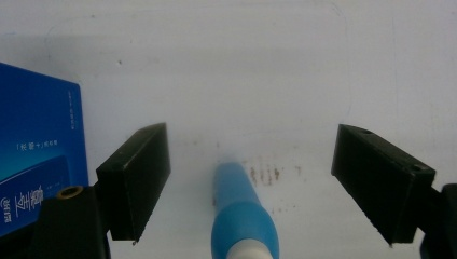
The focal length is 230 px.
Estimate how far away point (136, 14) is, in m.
0.315
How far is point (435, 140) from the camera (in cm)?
34.9
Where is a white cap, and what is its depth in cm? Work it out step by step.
Pixel: (248, 249)
Edges: (231, 249), (267, 249)
Span in pixels = 267 − 231 = 36 px
Real span ≈ 2.4 cm
Distance = focal length × real span ÷ span in pixels = 230 × 2.4 ÷ 36 = 15.3 cm
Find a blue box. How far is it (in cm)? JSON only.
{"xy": [43, 162], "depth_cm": 23.8}
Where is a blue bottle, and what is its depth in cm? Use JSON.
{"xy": [243, 234], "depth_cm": 16.3}
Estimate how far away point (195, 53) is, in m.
0.322
